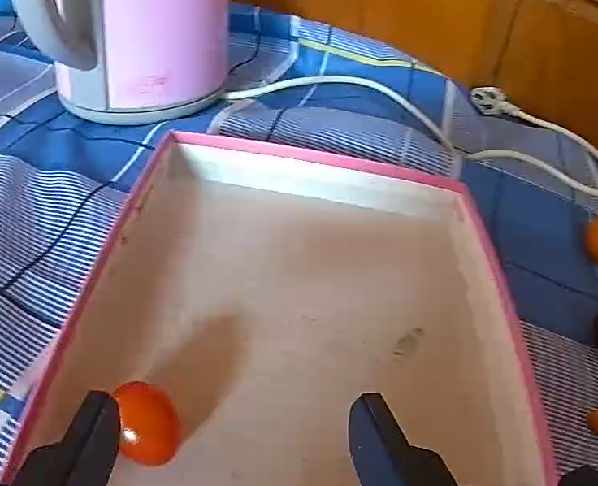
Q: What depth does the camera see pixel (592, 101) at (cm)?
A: 47.4 cm.
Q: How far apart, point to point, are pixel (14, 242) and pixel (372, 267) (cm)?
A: 19.1 cm.
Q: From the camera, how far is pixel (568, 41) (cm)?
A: 44.6 cm.
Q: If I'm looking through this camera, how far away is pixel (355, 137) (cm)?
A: 35.1 cm.
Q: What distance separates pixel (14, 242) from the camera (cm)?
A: 23.1 cm.
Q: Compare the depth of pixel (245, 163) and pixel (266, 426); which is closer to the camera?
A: Pixel (266, 426).
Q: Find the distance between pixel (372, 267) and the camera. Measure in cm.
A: 26.4 cm.
